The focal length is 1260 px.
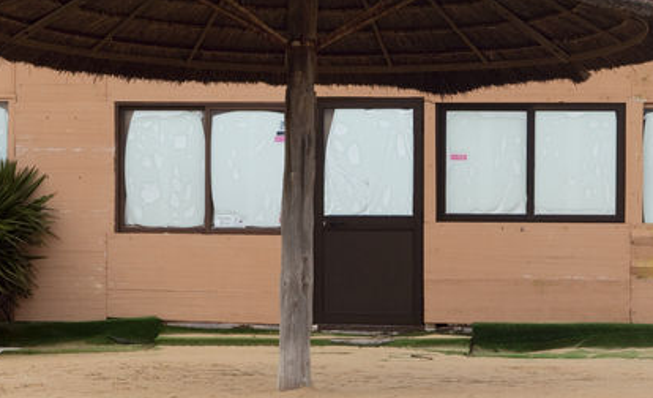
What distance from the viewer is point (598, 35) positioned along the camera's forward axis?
25.5ft

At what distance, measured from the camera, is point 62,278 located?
35.7 feet

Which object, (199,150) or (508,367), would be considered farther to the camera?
(199,150)

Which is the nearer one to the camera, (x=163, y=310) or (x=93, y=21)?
(x=93, y=21)

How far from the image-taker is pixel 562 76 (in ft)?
28.2

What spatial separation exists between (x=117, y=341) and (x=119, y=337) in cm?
5

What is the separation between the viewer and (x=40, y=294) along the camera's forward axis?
1090cm

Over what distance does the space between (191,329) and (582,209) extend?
3.42m

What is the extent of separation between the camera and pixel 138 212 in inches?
431

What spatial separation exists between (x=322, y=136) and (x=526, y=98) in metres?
1.75

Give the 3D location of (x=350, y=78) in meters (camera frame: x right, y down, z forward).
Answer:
(0.18, -0.89, 9.26)

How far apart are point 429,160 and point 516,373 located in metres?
2.47

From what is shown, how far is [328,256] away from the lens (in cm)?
1065

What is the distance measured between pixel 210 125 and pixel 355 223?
5.07 feet

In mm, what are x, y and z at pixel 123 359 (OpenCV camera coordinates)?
(-1516, 1204, 9634)

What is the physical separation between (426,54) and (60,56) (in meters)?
2.47

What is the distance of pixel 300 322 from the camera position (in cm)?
743

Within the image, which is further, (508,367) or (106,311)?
(106,311)

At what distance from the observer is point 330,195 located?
10685 millimetres

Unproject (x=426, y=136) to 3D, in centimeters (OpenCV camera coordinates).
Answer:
(84, -52, 1054)

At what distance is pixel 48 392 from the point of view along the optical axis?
7.65m
